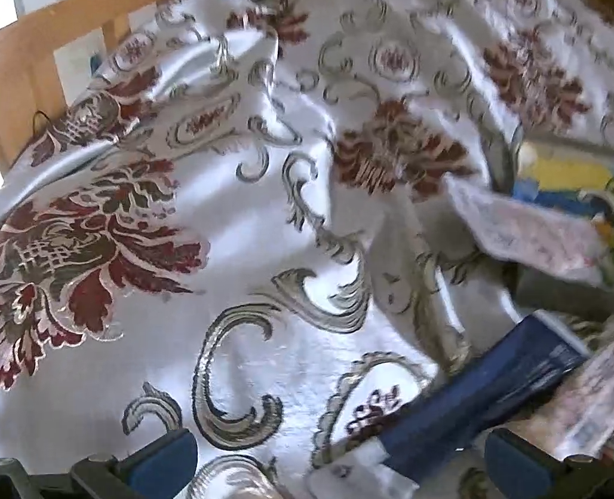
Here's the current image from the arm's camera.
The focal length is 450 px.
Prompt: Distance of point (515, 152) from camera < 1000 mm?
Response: yes

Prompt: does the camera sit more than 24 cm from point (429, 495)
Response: no

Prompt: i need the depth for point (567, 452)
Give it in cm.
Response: 16.6 cm

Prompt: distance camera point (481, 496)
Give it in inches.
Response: 7.3 in

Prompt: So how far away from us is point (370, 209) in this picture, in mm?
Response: 330 mm

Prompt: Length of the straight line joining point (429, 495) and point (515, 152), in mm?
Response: 366 mm

